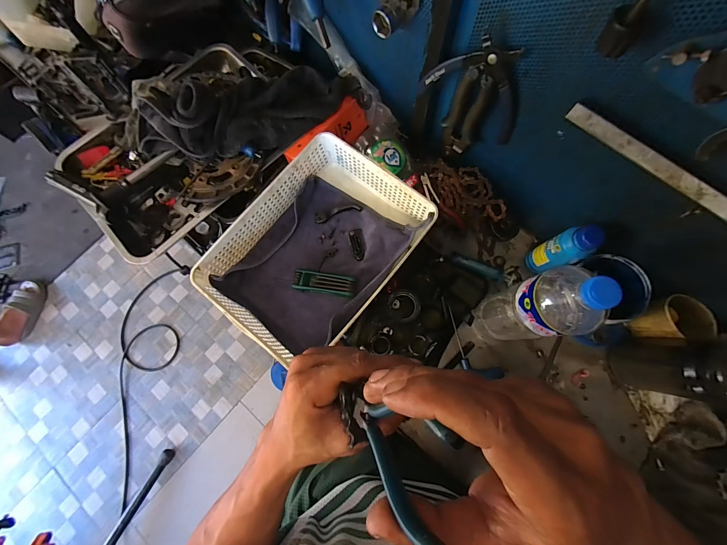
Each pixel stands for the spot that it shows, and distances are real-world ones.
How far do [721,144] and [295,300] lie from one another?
0.532 meters

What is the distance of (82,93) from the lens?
497mm

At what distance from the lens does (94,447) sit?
1300 millimetres

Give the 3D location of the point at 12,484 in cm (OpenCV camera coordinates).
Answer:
(-142.7, 86.2, 125.3)

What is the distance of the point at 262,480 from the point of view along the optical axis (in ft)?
0.838

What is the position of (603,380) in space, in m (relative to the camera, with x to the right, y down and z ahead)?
(0.400, 0.181, 0.515)

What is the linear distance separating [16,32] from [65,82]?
401 mm

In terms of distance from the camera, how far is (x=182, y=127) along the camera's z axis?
450 millimetres

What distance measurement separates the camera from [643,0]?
0.239 m

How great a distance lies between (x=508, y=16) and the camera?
13.15 inches

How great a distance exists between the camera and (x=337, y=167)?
584 millimetres

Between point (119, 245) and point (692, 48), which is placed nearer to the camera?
point (692, 48)

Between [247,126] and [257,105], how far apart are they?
0.187 ft

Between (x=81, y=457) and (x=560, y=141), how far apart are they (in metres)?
1.934

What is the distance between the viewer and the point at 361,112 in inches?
23.42

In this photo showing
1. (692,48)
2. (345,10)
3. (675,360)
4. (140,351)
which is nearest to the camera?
(692,48)

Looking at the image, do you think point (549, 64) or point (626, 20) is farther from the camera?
point (549, 64)

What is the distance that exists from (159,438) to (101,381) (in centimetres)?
36.5

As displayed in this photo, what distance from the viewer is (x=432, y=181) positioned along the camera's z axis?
22.36 inches

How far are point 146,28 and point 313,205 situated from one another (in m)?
0.456

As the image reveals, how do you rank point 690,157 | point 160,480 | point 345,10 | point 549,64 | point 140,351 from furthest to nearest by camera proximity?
point 140,351 > point 160,480 > point 345,10 > point 549,64 > point 690,157

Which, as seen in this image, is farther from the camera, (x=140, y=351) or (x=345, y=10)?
(x=140, y=351)

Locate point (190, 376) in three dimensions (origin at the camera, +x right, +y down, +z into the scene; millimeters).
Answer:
(-757, 456, 1350)
